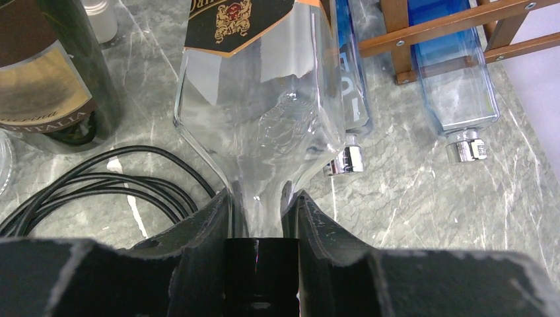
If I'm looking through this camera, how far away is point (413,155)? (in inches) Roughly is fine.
14
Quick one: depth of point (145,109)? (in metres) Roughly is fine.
0.26
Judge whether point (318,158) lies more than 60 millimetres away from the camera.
yes
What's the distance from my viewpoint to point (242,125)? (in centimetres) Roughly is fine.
11
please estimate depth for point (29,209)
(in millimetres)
202
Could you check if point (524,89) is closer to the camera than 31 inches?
yes
